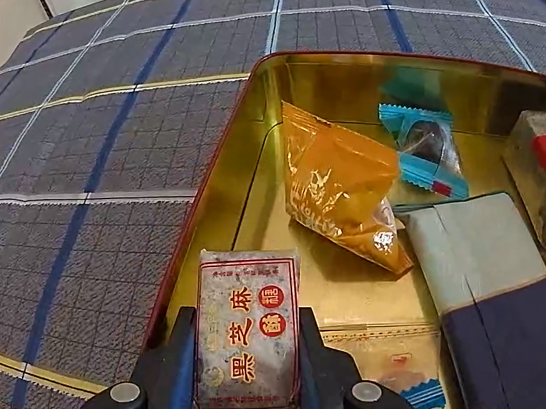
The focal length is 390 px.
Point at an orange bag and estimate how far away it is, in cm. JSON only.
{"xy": [337, 188], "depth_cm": 15.0}
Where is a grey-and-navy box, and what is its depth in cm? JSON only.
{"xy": [494, 289], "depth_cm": 12.7}
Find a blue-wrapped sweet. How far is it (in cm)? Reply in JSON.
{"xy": [423, 147], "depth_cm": 16.5}
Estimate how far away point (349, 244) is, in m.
0.151
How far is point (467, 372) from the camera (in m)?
0.114
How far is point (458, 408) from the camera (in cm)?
11.9
